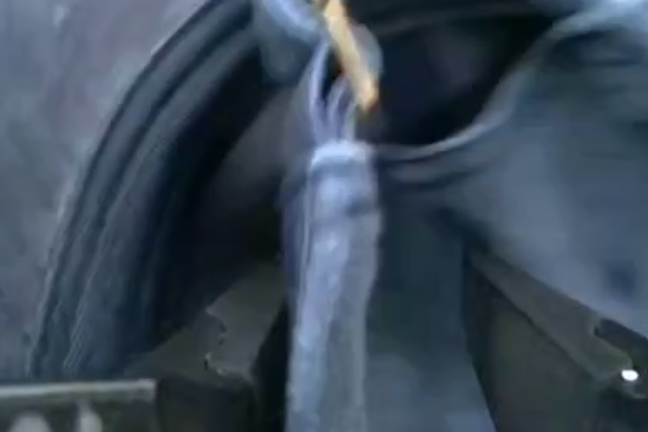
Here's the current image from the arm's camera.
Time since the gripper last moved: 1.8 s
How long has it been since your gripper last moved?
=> It has been 1.8 seconds since my gripper last moved.
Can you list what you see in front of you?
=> I see a long pale blue-grey item, a narrow orange-yellow piece above it, dark grey folded material with a curved edge, and dark gripper parts along the bottom.
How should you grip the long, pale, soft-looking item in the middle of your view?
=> Gently, around its middle
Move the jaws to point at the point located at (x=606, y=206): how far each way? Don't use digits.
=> right: six centimetres / up: zero centimetres
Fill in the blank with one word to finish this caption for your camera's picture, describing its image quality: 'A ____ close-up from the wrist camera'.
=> Blurry
